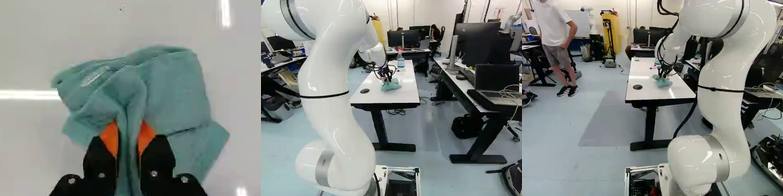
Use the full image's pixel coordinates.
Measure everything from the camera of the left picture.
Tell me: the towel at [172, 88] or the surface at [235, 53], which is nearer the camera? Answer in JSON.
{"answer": "towel at [172, 88]"}

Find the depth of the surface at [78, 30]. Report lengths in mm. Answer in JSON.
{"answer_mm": 281}

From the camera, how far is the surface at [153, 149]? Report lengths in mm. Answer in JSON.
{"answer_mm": 142}

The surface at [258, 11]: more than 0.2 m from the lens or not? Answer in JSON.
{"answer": true}

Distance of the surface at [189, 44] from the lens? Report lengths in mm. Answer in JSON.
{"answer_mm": 278}

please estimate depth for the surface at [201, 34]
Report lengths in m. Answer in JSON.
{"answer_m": 0.281}

